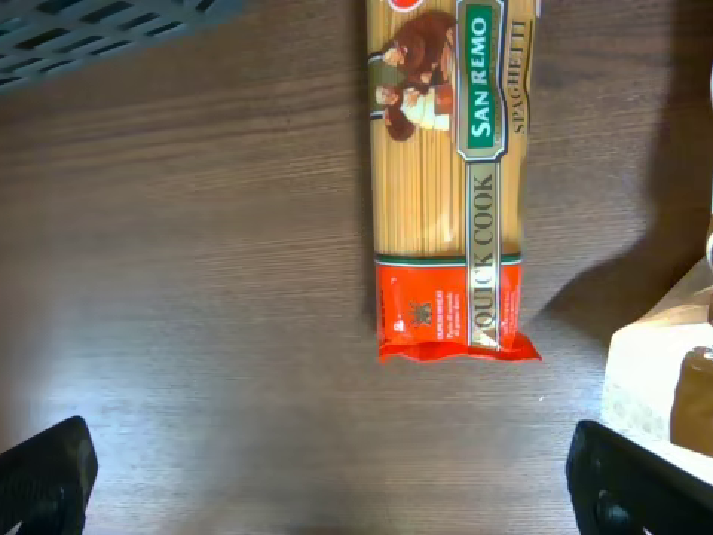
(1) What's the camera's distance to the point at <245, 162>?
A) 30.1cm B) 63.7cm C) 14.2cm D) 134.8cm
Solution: A
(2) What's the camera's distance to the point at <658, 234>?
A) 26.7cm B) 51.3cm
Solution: A
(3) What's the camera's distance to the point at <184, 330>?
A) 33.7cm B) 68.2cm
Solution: A
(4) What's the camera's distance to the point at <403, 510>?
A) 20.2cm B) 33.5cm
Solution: B
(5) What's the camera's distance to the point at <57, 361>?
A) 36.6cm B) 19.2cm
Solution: A
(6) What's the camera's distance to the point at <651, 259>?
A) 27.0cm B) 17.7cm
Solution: A
